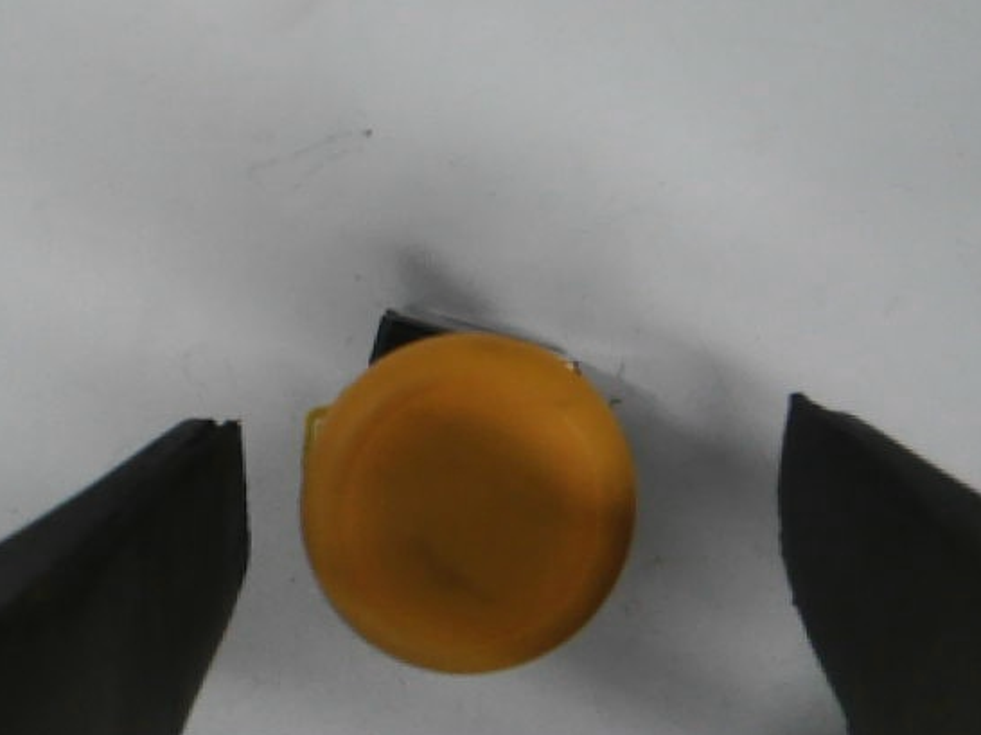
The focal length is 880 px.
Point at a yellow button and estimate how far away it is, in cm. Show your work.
Pixel: (468, 473)
Endpoints: (468, 335), (468, 671)
Apparent span = 671 − 335 = 336 px
Physical span ≈ 3.8 cm
Distance from the camera = focal length × physical span / apparent span = 880 × 3.8 / 336 = 10.0 cm
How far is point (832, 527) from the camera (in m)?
0.102
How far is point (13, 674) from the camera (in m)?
0.065
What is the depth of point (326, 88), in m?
0.172
